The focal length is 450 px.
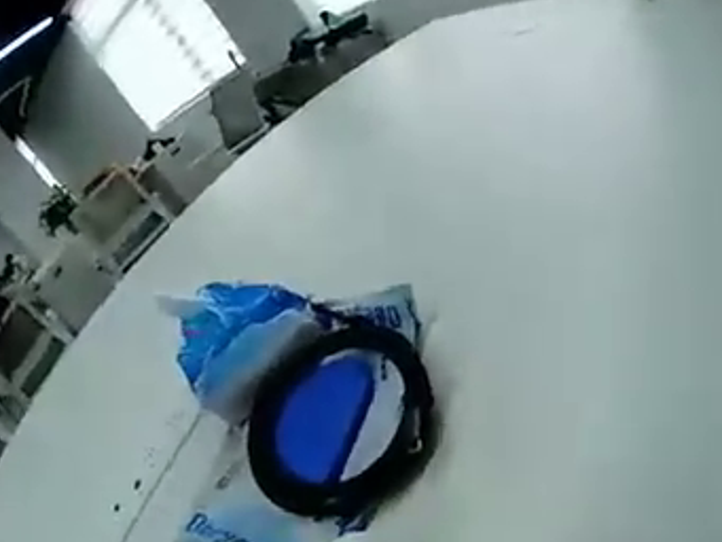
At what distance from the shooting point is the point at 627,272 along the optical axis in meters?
0.27

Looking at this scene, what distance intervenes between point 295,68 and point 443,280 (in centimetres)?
230.0

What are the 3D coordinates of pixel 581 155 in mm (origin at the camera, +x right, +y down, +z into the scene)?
(210, -125, 396)

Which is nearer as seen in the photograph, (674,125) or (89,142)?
(674,125)

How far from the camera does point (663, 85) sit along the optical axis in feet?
1.49

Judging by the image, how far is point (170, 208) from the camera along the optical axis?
2813mm

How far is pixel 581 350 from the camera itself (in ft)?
0.78

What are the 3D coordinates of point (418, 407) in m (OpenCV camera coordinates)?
(0.031, 0.074, 0.236)

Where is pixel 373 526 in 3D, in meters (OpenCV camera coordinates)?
(0.005, 0.136, 0.213)

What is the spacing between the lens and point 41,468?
0.48 metres

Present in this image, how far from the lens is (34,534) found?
14.86 inches

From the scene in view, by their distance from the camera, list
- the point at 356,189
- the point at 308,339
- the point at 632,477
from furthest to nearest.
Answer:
the point at 356,189
the point at 308,339
the point at 632,477

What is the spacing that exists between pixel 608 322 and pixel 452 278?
0.13 meters

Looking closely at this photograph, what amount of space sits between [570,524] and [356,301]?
214mm

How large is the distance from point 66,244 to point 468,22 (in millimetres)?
2735

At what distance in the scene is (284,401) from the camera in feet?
0.97

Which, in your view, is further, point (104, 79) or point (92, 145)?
point (92, 145)

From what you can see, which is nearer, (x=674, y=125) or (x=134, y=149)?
(x=674, y=125)

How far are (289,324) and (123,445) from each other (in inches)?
9.96

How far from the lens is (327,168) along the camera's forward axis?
2.197 ft

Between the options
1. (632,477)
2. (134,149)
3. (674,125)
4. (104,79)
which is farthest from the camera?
(134,149)

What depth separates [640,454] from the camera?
17.4cm

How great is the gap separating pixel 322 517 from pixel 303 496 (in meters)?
0.02
